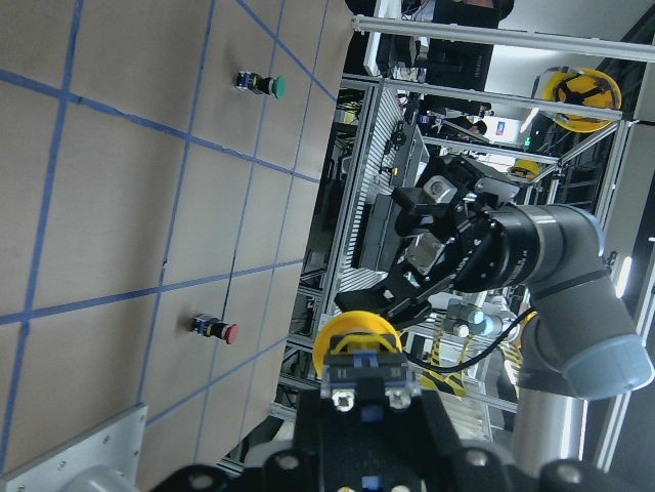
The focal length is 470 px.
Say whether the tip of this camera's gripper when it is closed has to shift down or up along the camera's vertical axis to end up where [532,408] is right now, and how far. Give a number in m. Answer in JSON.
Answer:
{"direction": "down", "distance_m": 0.129}

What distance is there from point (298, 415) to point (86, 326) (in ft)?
1.85

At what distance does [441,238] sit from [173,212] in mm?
508

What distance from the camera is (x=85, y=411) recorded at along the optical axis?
0.65 metres

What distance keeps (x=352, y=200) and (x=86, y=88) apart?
1.37 meters

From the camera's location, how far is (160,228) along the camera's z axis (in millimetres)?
709

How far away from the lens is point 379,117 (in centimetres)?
184.9

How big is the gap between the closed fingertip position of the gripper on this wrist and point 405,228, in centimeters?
20.9

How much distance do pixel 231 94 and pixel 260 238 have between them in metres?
0.36

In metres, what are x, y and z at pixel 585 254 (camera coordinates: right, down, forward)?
(0.245, 0.009, 0.456)

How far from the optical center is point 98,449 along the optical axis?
27.07 inches

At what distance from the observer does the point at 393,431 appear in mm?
138

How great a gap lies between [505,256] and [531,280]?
0.10 metres

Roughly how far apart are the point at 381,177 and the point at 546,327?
1.73m

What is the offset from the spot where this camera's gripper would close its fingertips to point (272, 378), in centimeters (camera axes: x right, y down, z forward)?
(-18.9, 34.1, 125.7)

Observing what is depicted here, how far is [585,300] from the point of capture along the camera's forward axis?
44.3cm

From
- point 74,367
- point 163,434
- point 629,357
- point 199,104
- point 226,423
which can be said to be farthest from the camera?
point 226,423

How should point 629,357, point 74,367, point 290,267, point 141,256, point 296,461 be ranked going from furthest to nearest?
point 290,267 > point 141,256 > point 74,367 > point 629,357 > point 296,461

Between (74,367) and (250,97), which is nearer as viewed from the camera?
(74,367)

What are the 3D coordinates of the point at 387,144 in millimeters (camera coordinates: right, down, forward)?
(244, -446, 2084)

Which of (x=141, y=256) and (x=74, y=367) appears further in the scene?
(x=141, y=256)

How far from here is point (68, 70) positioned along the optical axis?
1.616 ft

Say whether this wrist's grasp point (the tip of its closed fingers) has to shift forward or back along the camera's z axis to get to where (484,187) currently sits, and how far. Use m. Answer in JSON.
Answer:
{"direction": "forward", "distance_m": 0.171}

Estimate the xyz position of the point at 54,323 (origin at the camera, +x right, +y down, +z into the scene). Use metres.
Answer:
(-0.327, 0.092, 0.556)

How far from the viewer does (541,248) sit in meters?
0.41

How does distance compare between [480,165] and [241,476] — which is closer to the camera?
[241,476]

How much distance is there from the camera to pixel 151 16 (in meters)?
0.59
